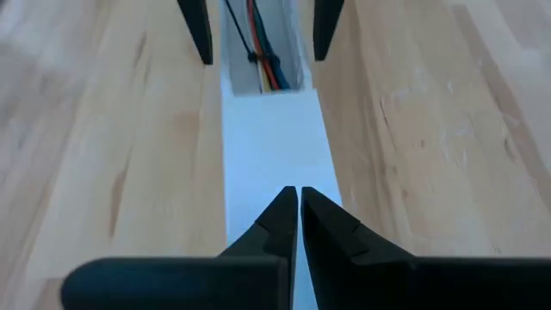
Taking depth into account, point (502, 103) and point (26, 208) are 33.2 cm apart.
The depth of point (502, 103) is 21.0 cm.
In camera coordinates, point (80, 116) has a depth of 19.8 cm.
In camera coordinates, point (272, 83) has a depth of 21.0 cm.
